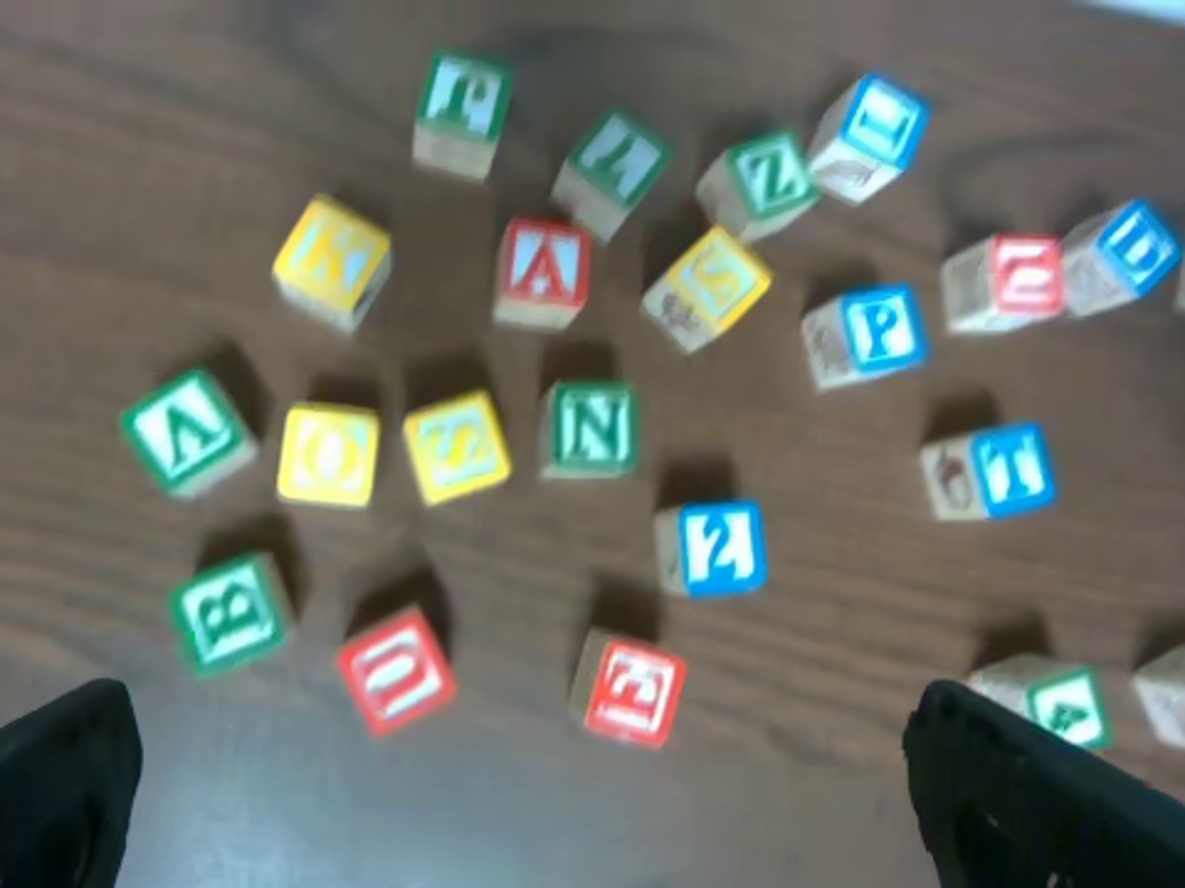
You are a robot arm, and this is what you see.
Would you mind estimating how wide the cube is, in m?
Answer: 0.032
The cube is how far from the camera, in m?
Answer: 0.283
